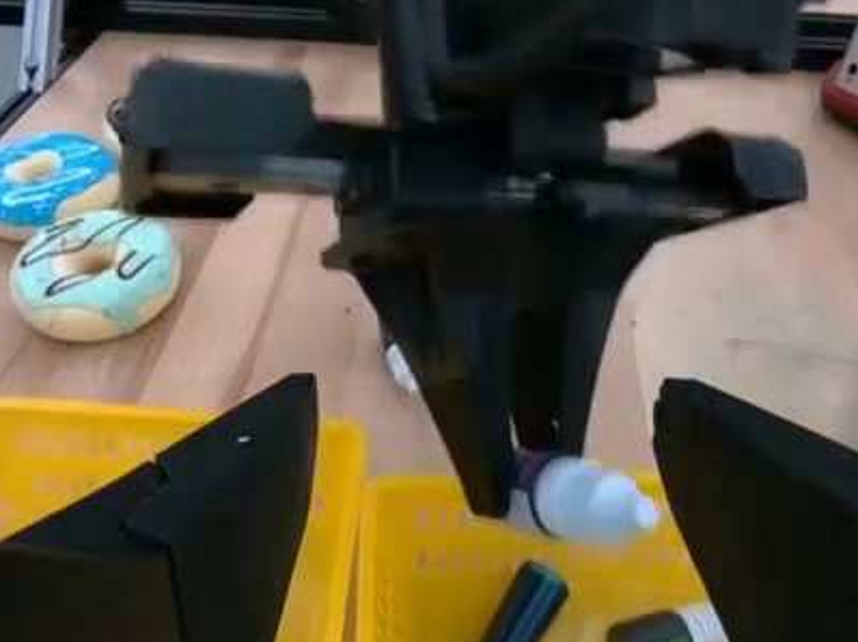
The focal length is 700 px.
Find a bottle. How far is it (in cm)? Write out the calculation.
Location: (580, 503)
Opposite edges: (579, 540), (592, 463)
Size in the image = √((592 - 579)² + (540 - 463)²) = 78 px
Physical size ≈ 1.7 cm
Distance = focal length × physical size / size in the image = 700 × 1.7 / 78 = 15.3 cm
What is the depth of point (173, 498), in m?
0.066
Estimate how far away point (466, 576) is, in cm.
25.6
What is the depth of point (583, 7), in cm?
12.4
